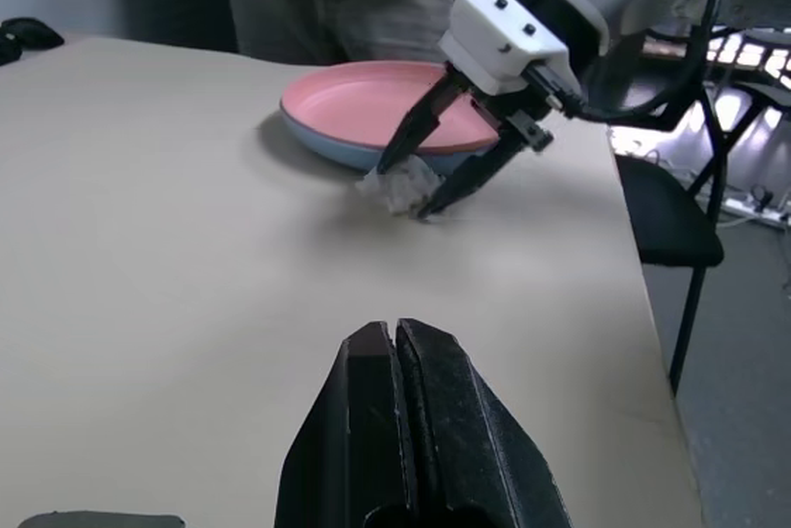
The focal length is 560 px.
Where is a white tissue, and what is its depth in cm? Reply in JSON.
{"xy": [407, 185], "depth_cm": 35.0}
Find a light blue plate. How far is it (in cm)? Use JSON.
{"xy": [358, 156], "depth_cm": 38.3}
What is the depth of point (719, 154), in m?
1.012
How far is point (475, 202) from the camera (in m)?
0.375
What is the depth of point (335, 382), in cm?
7.7
